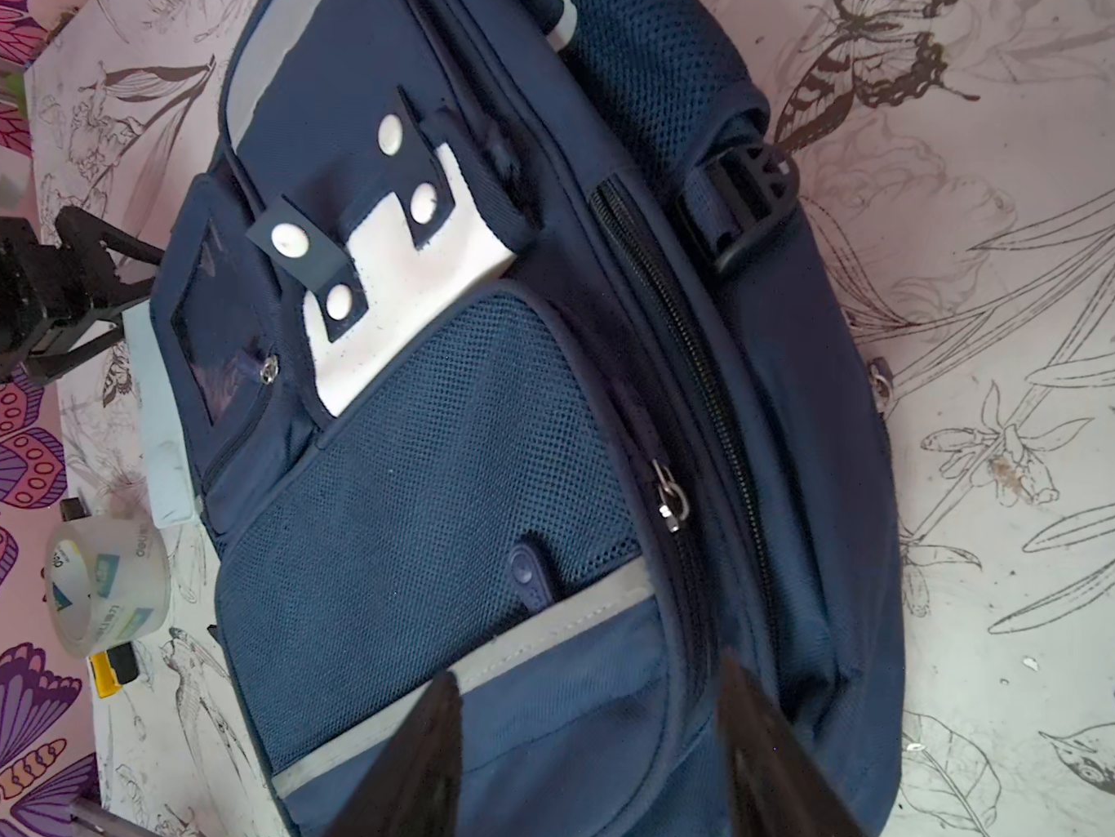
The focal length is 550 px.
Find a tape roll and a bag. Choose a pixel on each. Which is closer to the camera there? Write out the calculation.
Tape roll: pixel (109, 579), depth ≈ 43.3 cm
Bag: pixel (534, 429), depth ≈ 16.6 cm
Compare the depths: 16.6 < 43.3
Closer: bag
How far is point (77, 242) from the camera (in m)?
0.344
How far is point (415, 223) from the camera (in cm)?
21.3
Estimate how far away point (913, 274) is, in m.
0.198
